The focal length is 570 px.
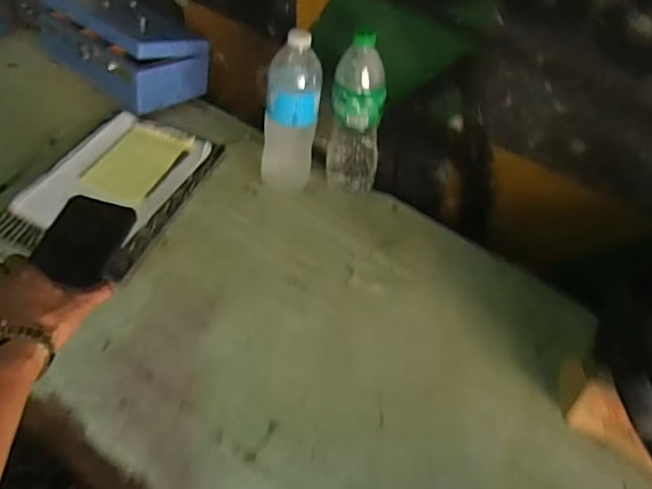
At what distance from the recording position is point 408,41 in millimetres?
780

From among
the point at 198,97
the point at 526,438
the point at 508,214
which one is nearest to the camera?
the point at 526,438

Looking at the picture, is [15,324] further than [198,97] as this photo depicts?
No

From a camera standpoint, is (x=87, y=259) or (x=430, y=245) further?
(x=430, y=245)

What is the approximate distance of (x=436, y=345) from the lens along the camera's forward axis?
2.501 ft

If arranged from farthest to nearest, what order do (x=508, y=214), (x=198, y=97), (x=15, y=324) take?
(x=198, y=97)
(x=508, y=214)
(x=15, y=324)

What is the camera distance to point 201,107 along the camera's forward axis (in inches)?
42.04

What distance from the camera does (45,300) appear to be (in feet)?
1.78

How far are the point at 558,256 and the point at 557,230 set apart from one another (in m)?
0.05

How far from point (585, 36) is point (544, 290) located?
36.7 centimetres

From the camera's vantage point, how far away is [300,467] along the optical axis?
26.01 inches

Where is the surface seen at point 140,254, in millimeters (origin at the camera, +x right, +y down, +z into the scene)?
(-265, 14, 822)

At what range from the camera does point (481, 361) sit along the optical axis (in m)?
0.75

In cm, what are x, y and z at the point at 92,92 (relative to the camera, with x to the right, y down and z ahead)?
(-41.0, -26.7, 101.5)

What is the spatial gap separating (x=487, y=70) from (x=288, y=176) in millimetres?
350

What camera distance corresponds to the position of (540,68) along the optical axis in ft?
2.23

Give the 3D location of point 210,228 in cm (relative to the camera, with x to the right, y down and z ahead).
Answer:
(-17.3, -2.4, 86.3)

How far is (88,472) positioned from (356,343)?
35.4 cm

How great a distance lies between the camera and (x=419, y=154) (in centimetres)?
89.1

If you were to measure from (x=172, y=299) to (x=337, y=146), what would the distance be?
357mm

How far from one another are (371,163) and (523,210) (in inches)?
9.92

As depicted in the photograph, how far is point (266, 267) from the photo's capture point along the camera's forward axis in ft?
2.71

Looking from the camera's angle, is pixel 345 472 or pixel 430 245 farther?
pixel 430 245
